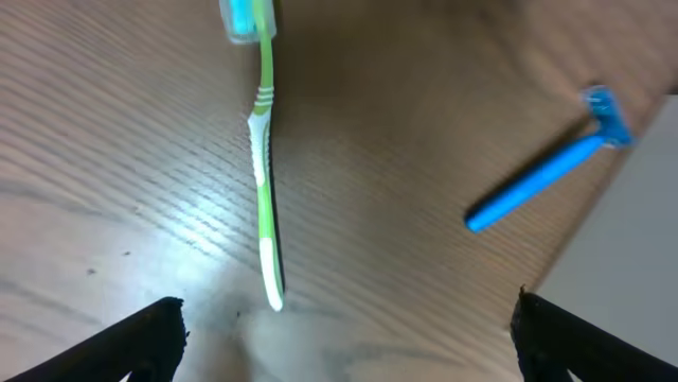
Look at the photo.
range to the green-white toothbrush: 6.8 inches.
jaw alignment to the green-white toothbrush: Left: 1.8 inches, up: 3.0 inches.
